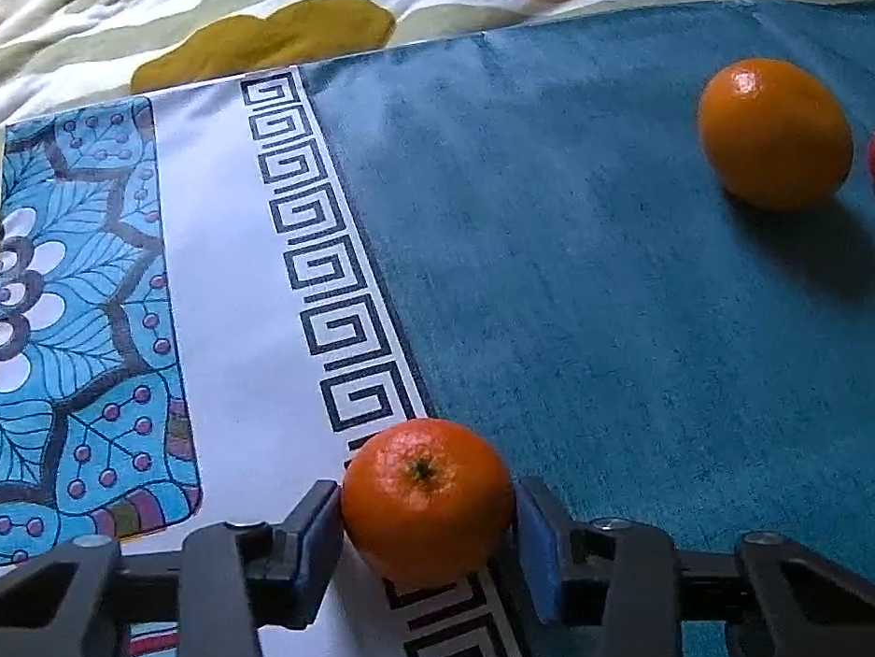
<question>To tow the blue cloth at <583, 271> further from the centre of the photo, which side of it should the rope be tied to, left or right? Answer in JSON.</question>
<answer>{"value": "right"}</answer>
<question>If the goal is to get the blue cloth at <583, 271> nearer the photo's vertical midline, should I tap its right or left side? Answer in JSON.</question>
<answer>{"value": "right"}</answer>
